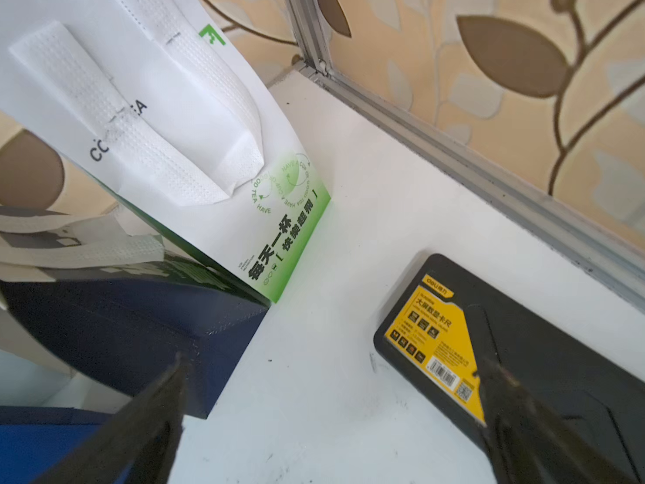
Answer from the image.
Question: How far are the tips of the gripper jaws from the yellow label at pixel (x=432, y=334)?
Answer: around 14.9 cm

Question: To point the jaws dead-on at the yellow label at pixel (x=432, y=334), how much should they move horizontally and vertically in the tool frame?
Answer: 7.7 cm to the right, 8.3 cm down

